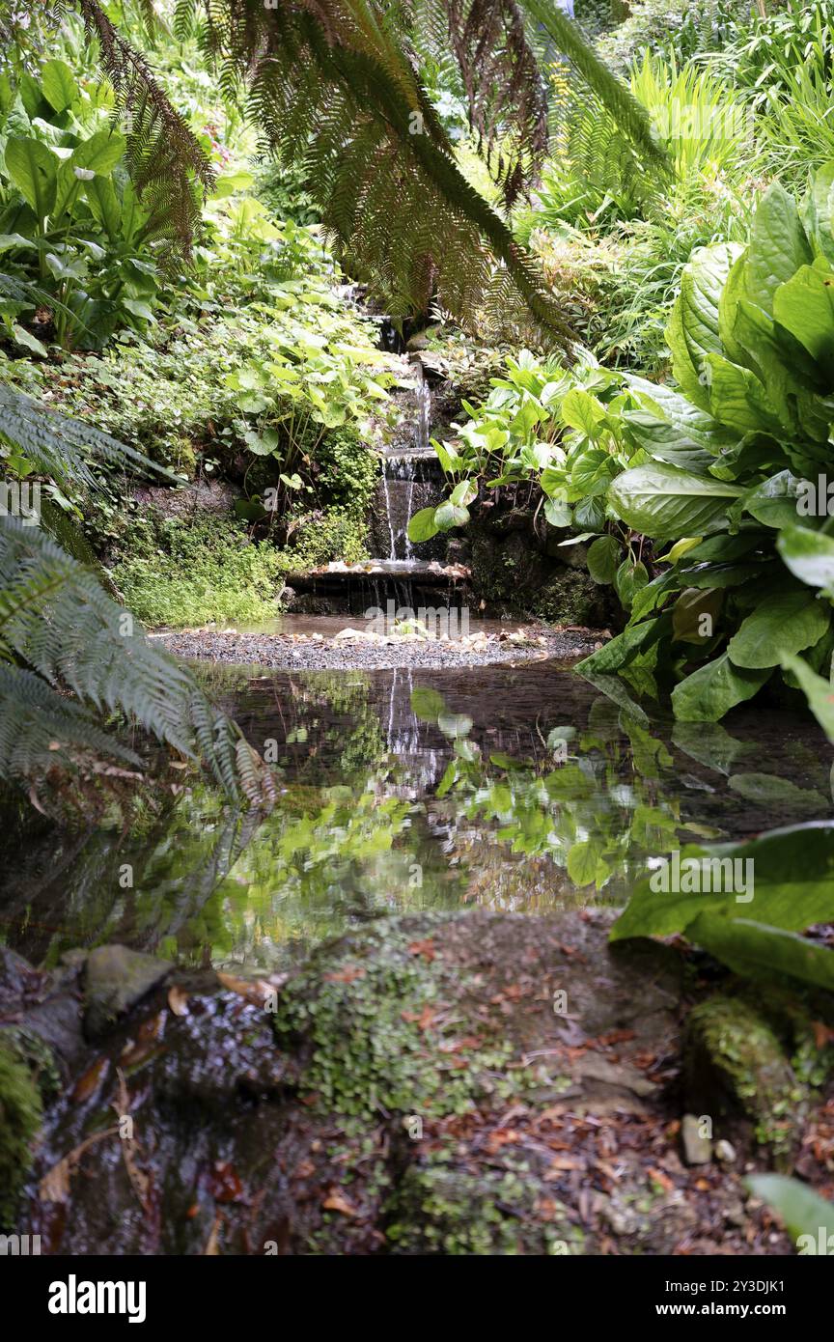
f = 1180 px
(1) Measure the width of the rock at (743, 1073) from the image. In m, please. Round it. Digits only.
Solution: 0.2
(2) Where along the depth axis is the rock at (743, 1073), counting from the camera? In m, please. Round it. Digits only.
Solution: 2.3
